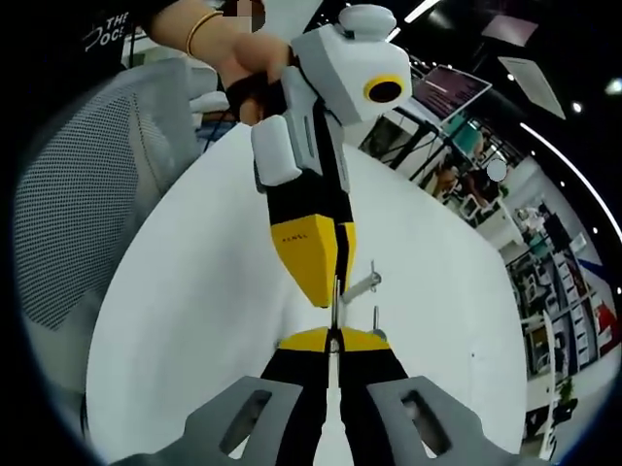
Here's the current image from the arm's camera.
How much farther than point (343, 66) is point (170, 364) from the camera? That's about 3.4 centimeters.
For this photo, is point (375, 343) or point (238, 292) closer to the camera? Point (375, 343) is nearer.
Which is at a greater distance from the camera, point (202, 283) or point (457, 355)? I think point (457, 355).
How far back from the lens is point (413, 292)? It's about 30.6 centimeters away.
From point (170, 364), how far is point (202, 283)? About 9.1 centimeters apart.
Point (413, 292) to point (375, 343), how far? ~25.5 centimeters
